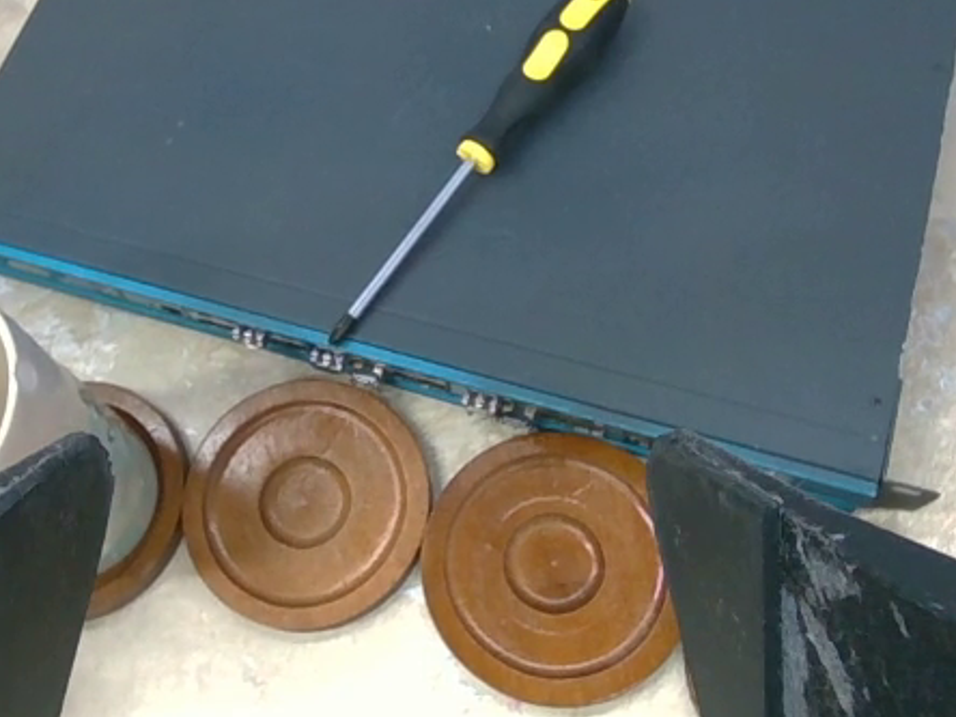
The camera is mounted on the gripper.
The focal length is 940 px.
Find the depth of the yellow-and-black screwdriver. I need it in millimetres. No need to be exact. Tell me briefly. Looks like 395 mm.
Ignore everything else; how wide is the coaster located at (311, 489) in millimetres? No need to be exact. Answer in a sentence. It measures about 106 mm.
